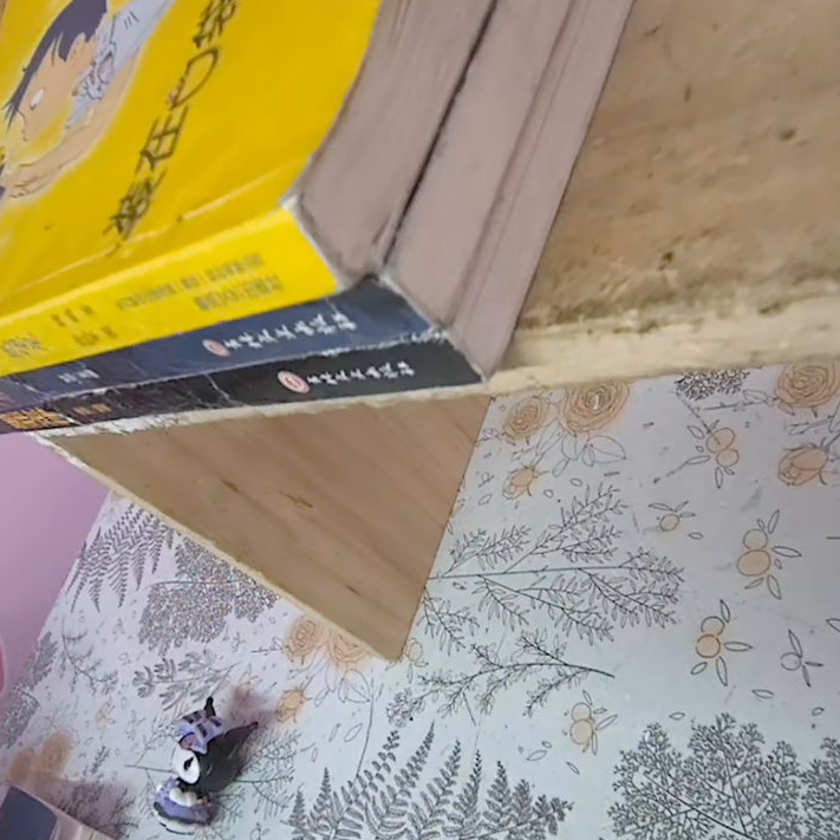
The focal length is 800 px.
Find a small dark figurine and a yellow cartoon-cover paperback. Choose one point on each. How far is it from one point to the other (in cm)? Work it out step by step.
Small dark figurine: at (206, 740), depth ≈ 42.0 cm
Yellow cartoon-cover paperback: at (104, 228), depth ≈ 14.2 cm
Gap across the image ≈ 17.4 cm
Depth gap = 42.0 - 14.2 = 27.8 cm
Straight-line distance = √(gap across the image² + depth gap²) = √(17.4² + 27.8²) = 32.8 cm
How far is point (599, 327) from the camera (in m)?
0.120
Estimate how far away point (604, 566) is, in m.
0.361
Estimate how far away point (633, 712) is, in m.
0.320
